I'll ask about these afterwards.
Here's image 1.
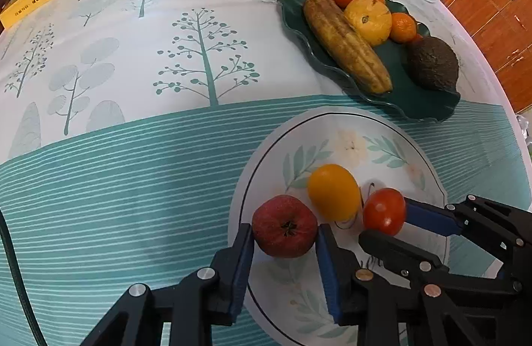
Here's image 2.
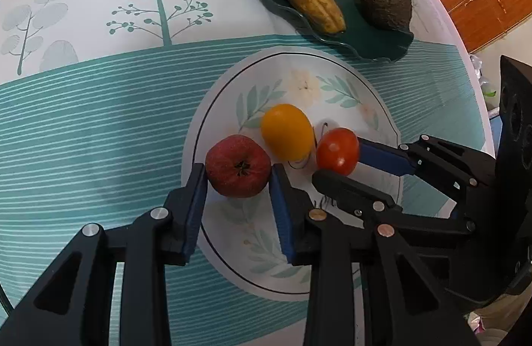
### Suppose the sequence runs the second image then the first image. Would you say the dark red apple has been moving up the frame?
no

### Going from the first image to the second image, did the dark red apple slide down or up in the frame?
up

